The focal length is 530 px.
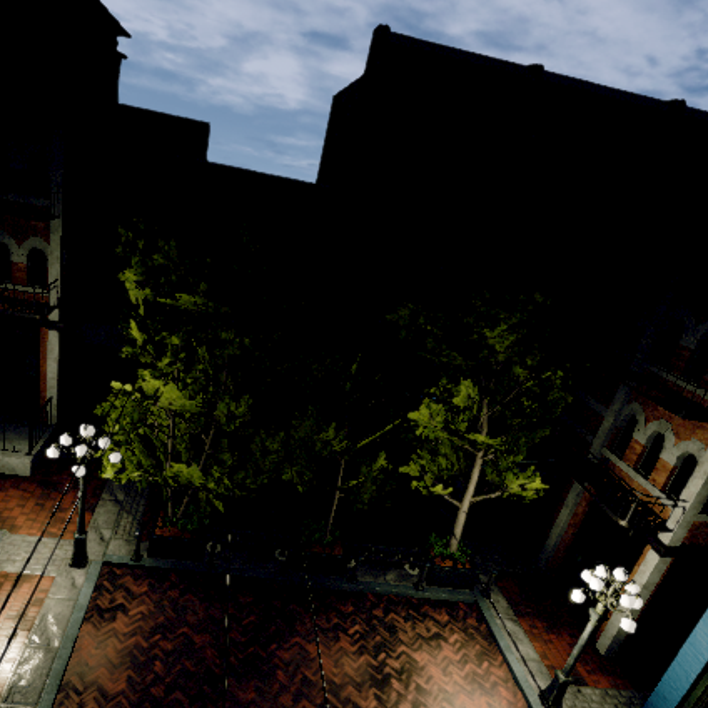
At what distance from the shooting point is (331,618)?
12.3m

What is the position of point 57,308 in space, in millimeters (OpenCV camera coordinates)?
(-8722, -1320, 14722)

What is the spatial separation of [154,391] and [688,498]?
1149 cm

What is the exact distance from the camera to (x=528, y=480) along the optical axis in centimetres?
1411

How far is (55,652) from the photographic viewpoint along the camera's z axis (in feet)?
30.4

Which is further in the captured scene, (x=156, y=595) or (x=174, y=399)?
(x=156, y=595)

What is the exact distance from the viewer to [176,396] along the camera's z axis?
10399mm

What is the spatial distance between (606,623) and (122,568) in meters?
12.1

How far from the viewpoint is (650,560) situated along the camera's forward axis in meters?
12.9

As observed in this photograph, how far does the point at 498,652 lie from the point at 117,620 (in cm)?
891

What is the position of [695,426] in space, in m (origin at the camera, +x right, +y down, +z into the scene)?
(7.37, 1.69, 12.80)

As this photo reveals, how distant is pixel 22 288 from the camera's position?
14.5 m

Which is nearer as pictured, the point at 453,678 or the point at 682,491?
the point at 453,678

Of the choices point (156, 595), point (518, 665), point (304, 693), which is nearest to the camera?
point (304, 693)

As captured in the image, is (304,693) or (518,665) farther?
(518,665)

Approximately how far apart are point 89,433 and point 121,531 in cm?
385

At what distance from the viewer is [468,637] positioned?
42.7ft

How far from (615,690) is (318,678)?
6.99 meters

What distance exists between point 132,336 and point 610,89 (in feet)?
56.9

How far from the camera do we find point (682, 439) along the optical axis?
42.8ft

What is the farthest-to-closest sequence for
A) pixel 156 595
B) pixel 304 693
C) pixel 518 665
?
pixel 518 665, pixel 156 595, pixel 304 693

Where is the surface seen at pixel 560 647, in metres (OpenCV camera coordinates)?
(4.96, 7.28, 13.42)

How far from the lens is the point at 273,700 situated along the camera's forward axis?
9.86m
